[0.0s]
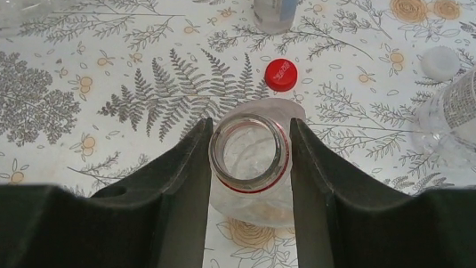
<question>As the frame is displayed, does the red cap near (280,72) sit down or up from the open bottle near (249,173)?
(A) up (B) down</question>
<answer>A</answer>
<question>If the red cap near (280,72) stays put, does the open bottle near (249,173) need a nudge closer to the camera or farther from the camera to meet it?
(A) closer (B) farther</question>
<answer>B</answer>
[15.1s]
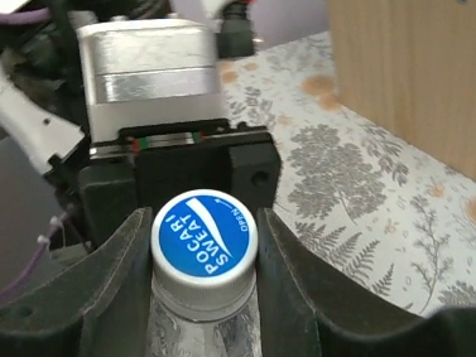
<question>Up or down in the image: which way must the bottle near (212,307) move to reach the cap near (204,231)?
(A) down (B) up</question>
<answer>B</answer>
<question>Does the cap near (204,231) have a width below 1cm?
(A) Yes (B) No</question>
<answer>B</answer>
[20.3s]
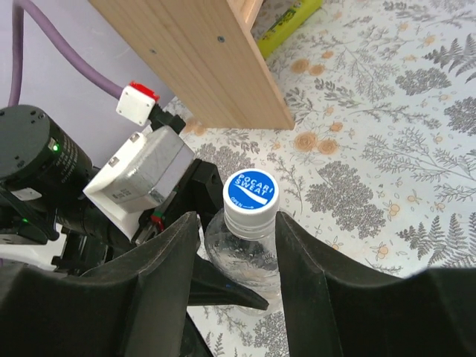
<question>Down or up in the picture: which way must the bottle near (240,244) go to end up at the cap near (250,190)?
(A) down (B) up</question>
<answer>B</answer>
